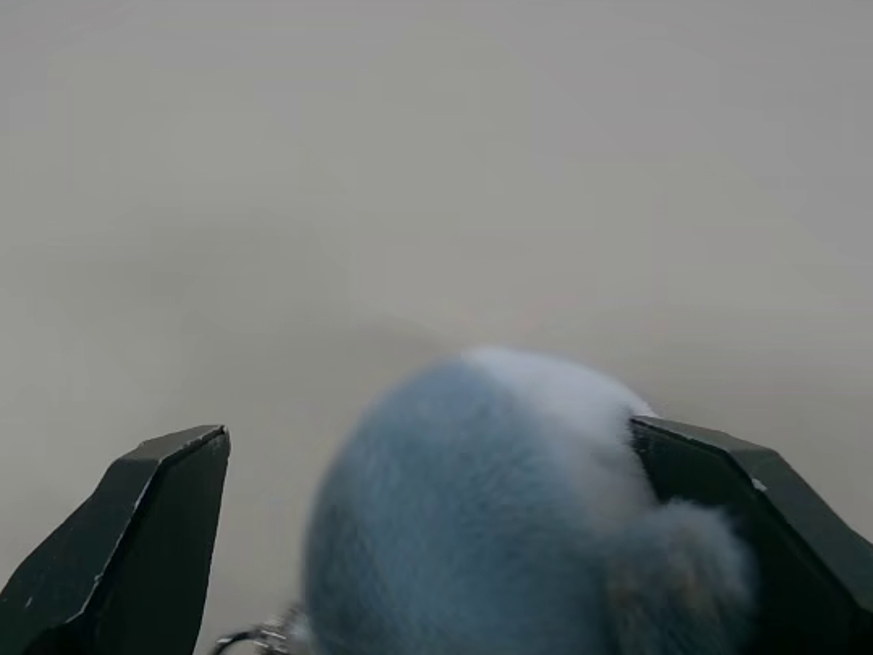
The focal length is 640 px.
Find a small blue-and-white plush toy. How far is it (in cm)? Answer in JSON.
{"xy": [503, 576], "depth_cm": 8.5}
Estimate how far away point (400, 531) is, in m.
0.091
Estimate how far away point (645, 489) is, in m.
0.090
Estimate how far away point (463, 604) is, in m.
0.085
